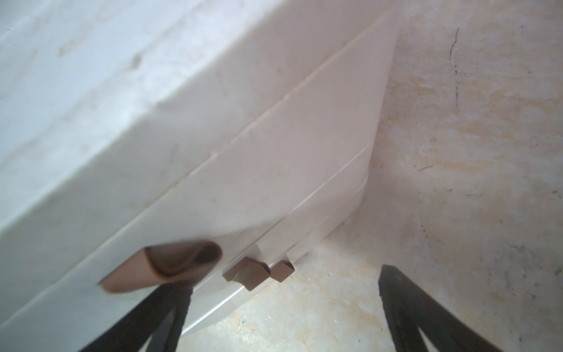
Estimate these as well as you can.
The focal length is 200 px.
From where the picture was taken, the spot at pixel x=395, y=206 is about 0.248 metres away.
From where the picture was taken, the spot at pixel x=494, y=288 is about 0.197 metres away.
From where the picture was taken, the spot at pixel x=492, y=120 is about 0.255 metres away.
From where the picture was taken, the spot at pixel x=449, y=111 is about 0.275 metres away.
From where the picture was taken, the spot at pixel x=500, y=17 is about 0.309 metres away.
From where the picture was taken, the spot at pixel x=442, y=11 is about 0.344 metres away.
